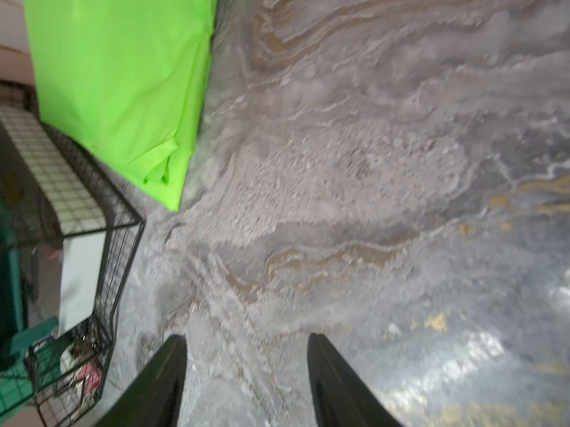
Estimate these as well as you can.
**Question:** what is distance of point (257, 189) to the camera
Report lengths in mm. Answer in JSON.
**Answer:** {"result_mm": 170}

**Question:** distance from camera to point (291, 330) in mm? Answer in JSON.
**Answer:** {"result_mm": 179}

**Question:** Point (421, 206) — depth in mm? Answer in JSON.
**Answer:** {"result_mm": 130}

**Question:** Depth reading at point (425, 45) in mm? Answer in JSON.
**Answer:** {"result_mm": 118}

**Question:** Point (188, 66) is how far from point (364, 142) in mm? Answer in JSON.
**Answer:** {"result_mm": 122}

